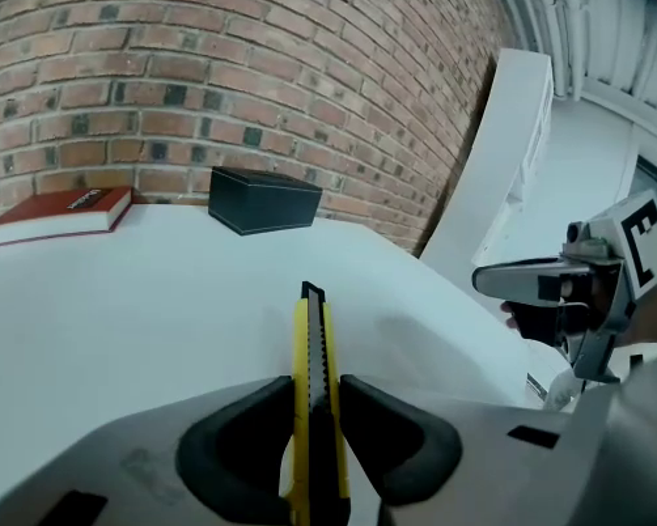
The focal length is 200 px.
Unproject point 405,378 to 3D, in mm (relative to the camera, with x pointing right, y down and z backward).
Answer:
(76, 111, -168)

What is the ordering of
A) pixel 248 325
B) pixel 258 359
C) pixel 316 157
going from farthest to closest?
pixel 316 157 → pixel 248 325 → pixel 258 359

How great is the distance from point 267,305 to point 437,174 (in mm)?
988

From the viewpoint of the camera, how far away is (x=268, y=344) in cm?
15.4

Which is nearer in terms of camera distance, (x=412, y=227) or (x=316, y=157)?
(x=316, y=157)

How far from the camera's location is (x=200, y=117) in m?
0.306

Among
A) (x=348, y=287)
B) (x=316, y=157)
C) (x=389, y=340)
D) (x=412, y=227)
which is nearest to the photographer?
(x=389, y=340)

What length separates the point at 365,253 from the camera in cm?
43.6

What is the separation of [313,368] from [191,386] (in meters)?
0.087

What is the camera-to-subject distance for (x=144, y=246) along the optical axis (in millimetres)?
200

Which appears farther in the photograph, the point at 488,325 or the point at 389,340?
the point at 488,325

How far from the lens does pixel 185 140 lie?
311 millimetres

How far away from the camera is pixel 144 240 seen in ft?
0.697

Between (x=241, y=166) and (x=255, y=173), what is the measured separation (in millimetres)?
110

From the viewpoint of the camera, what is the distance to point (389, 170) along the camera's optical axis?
67.4 cm

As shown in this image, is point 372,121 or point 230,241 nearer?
point 230,241

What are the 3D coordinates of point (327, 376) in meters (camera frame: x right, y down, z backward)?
(0.000, 0.062, -0.098)

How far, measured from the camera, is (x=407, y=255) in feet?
1.751

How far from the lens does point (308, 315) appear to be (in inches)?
4.81

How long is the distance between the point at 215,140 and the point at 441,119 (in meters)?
0.843

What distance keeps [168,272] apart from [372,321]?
0.245 m

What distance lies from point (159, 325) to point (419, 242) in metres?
1.170

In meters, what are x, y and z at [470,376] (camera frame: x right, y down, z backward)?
(0.181, 0.137, -0.197)
